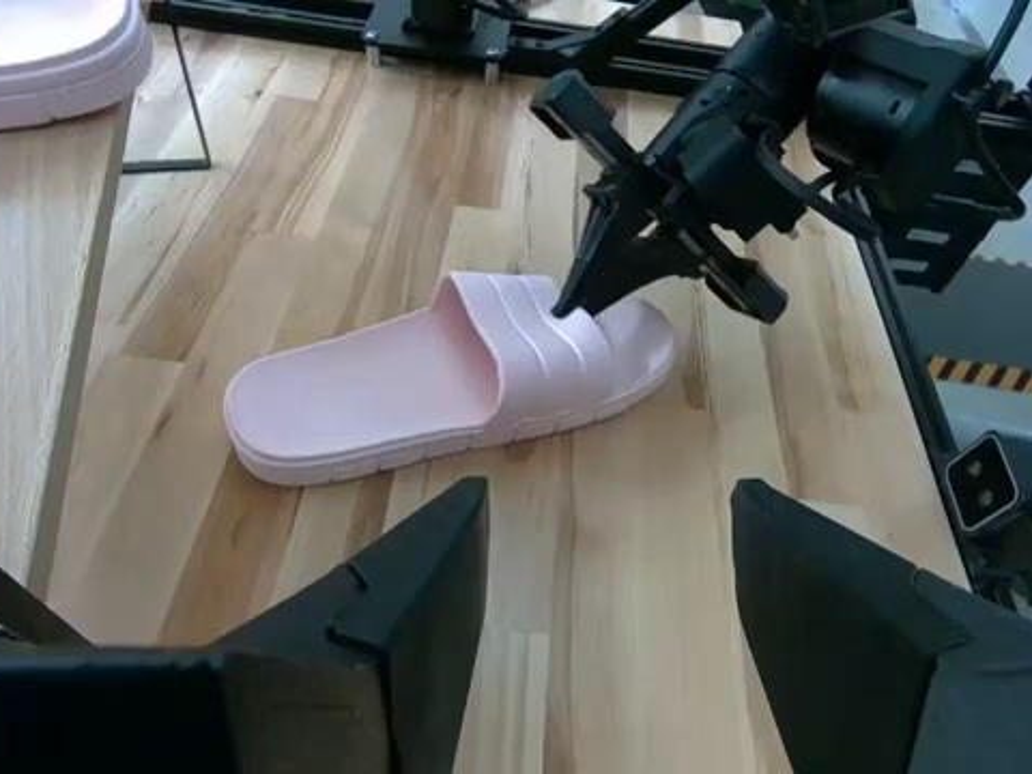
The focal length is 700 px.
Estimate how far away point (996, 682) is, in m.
0.049
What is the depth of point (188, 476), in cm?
36.3
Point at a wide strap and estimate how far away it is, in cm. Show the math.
Location: (555, 355)
Edges: (508, 276), (560, 415)
Apparent size = √((560 − 508)² + (415 − 276)²) = 148 px
Physical size ≈ 8.3 cm
Depth = focal length × physical size ÷ apparent size = 700 × 8.3 ÷ 148 = 39.3 cm
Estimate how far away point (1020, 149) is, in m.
0.703
